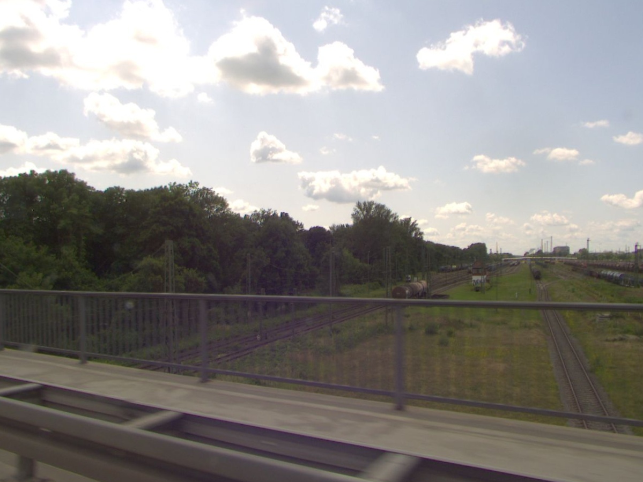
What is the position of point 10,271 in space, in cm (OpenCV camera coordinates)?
(-3651, 337, 5969)

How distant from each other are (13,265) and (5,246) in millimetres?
7397

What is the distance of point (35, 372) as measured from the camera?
263 inches

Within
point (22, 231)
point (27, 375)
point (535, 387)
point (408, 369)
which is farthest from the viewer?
point (22, 231)

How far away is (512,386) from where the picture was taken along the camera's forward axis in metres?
40.3

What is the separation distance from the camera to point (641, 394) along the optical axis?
3832cm

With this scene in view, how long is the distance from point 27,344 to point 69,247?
7349 cm

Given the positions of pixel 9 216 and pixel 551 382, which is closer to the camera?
pixel 551 382

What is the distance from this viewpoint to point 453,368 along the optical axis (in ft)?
154

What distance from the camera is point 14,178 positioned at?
254ft

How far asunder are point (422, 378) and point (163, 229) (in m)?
49.5

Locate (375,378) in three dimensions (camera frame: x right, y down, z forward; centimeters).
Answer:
(439, 1096, 4326)

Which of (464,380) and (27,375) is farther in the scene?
(464,380)

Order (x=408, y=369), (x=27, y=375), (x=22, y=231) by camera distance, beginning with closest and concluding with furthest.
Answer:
1. (x=27, y=375)
2. (x=408, y=369)
3. (x=22, y=231)

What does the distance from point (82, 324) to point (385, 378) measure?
37653 millimetres

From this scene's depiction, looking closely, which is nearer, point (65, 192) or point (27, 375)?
point (27, 375)

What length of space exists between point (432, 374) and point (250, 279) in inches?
1592

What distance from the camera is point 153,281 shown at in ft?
206

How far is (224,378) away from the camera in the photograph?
127 ft

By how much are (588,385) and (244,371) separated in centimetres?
2763

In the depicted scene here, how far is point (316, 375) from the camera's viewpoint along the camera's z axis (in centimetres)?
4364

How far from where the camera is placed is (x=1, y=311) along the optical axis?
8.49 metres

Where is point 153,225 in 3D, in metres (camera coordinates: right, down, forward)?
(-25.34, -2.12, 78.10)
